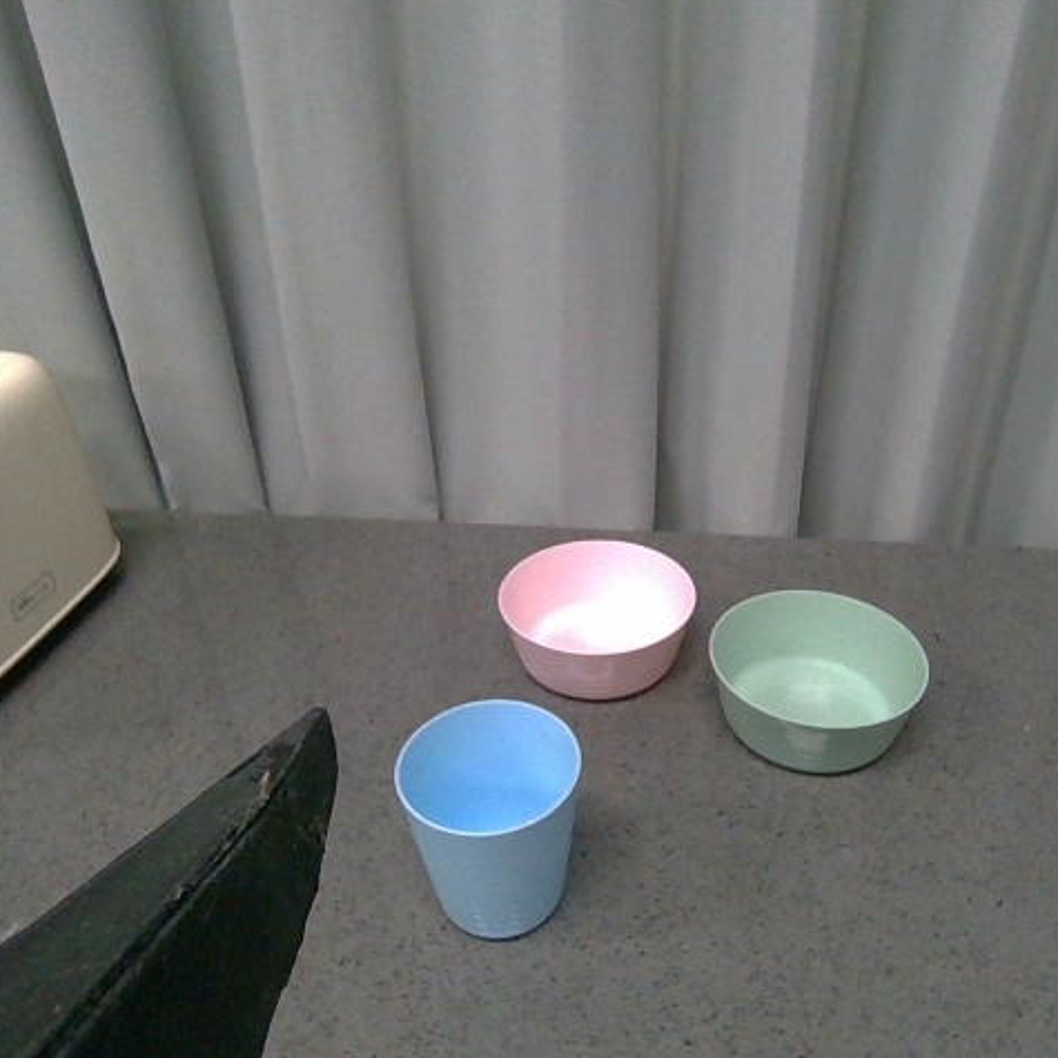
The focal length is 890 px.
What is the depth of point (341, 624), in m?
0.585
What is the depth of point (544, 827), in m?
0.348
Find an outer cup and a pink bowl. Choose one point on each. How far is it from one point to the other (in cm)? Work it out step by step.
Outer cup: at (486, 774), depth ≈ 41.1 cm
Pink bowl: at (595, 611), depth ≈ 58.7 cm
Difference in the image plane ≈ 7.7 cm
Depth difference = 58.7 − 41.1 = 17.6 cm
Straight-line distance = √(difference in the image plane² + depth difference²) = √(7.7² + 17.6²) = 19.2 cm
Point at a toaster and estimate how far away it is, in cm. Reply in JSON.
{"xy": [7, 540], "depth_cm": 52.1}
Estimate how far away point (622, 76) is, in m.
0.530
